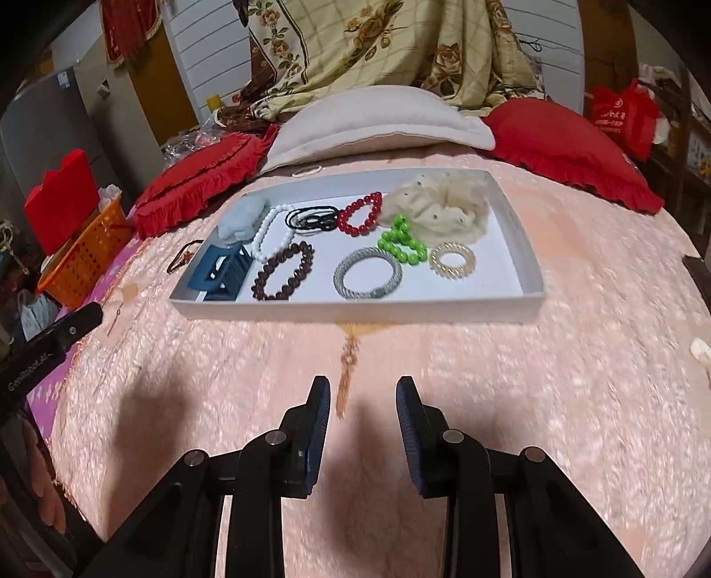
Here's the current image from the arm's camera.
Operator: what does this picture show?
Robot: A black two-finger gripper facing a white tray of beaded bracelets, hair ties and a blue hair claw on a peach blanket.
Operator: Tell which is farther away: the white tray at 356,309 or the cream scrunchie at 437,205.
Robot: the cream scrunchie
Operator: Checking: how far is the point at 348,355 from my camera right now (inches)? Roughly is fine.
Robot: roughly 8 in
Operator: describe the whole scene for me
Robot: A shallow white tray of bracelets and hair accessories sits on a fluffy peach blanket, with two black gripper fingers in the foreground. Pillows and a floral cloth are behind the tray. An orange basket is off to the left and a red bag is in the background on the right.
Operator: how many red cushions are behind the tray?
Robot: Two
